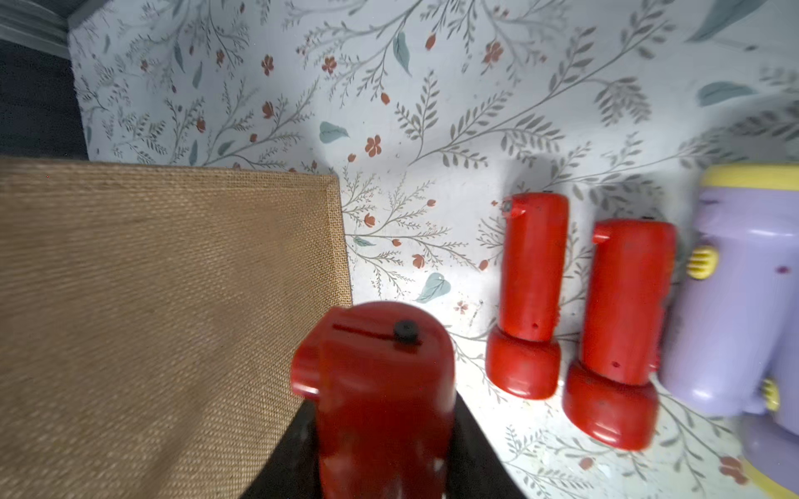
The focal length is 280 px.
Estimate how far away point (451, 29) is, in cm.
20.6
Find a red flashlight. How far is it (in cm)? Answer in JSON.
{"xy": [609, 394], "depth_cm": 16.0}
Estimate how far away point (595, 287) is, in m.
0.168
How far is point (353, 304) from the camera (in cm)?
26.9
